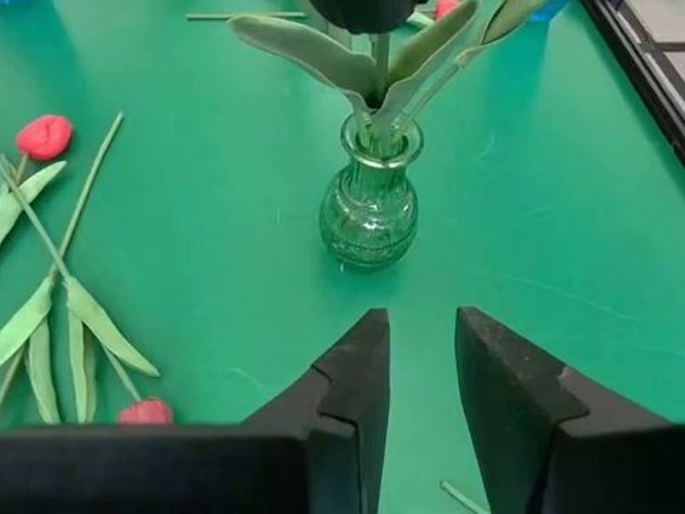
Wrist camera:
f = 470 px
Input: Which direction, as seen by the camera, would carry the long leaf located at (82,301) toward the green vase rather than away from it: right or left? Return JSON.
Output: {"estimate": "right"}
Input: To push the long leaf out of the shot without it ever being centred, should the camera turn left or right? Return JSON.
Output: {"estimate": "right"}
